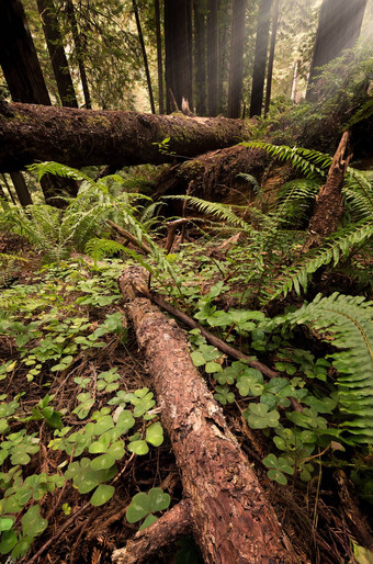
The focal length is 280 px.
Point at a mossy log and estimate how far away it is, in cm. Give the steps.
Pixel: (217, 176)
Edge pixels: (158, 184), (264, 167)
Span in the image = √((264 - 158)² + (184 - 167)²) = 107 px
Real span ≈ 129.2 cm
Distance = focal length × real span / span in the image = 280 × 129.2 / 107 = 338.1 cm
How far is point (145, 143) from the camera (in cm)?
352.2
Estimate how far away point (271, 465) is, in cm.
91.6
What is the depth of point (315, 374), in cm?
113.4
